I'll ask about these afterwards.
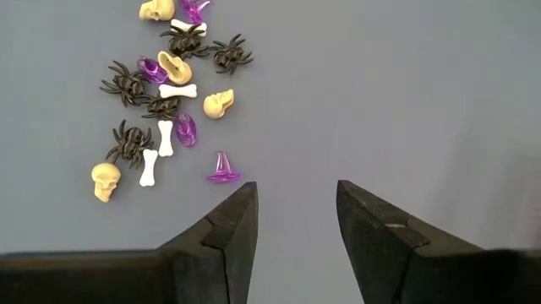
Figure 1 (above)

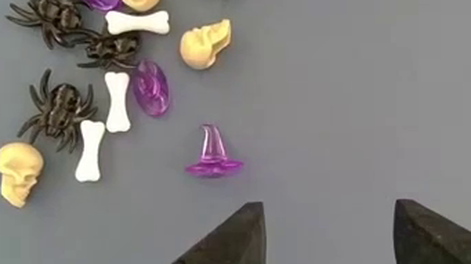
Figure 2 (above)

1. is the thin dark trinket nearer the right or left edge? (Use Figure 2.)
left
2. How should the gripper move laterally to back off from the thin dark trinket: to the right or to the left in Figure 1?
right
